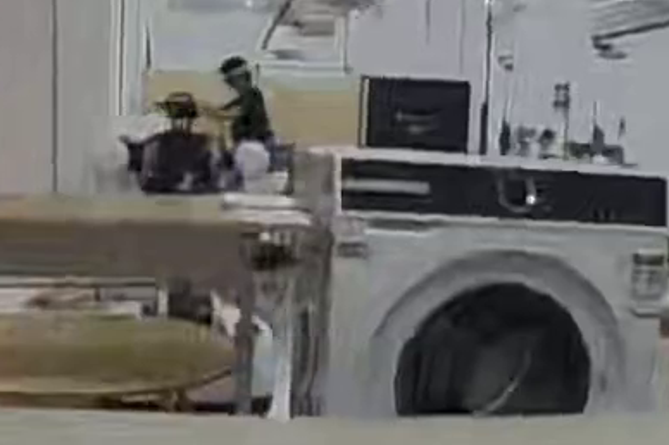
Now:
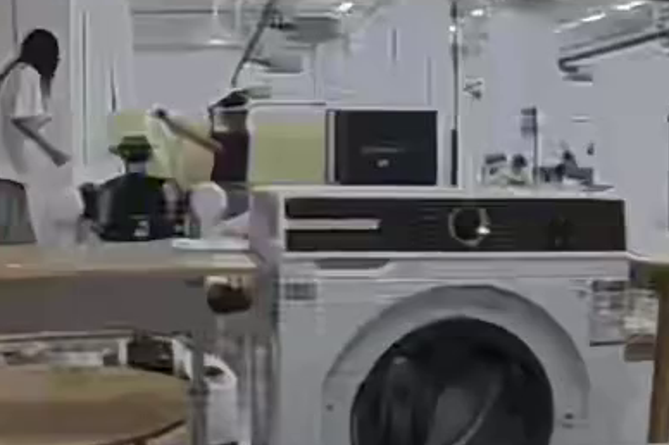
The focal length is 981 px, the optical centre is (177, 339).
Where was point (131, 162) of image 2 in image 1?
[177, 118]
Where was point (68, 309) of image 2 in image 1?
[114, 257]
